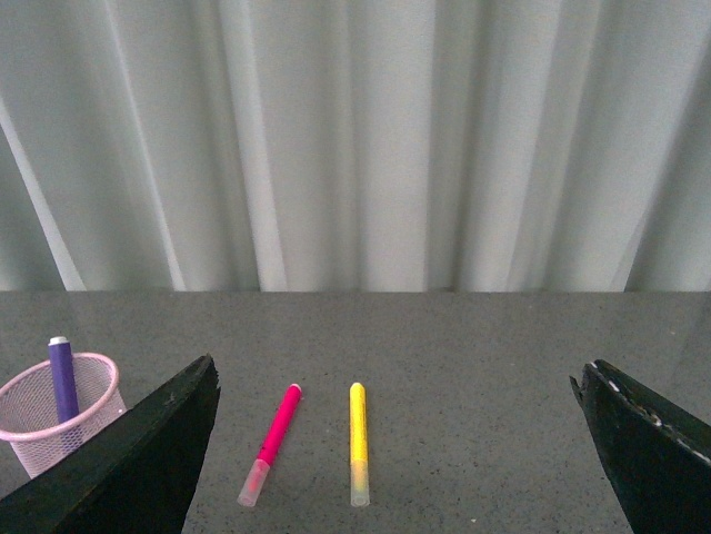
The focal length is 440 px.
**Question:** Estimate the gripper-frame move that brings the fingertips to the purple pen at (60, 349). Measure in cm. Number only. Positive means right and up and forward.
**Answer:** [-23.7, -15.1, 18.6]

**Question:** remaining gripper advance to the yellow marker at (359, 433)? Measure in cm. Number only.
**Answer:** 20.2

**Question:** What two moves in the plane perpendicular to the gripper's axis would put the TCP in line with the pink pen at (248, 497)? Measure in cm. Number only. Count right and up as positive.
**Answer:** [-9.7, -27.1]

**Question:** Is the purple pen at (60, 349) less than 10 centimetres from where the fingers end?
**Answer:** No

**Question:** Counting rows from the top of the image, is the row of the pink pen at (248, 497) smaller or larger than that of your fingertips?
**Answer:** Larger

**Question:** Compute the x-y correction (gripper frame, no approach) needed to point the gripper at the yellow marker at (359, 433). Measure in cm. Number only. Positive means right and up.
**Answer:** [-0.6, -26.2]

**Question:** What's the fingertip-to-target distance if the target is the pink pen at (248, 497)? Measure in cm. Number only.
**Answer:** 32.1

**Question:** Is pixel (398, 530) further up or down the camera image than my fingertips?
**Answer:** Down

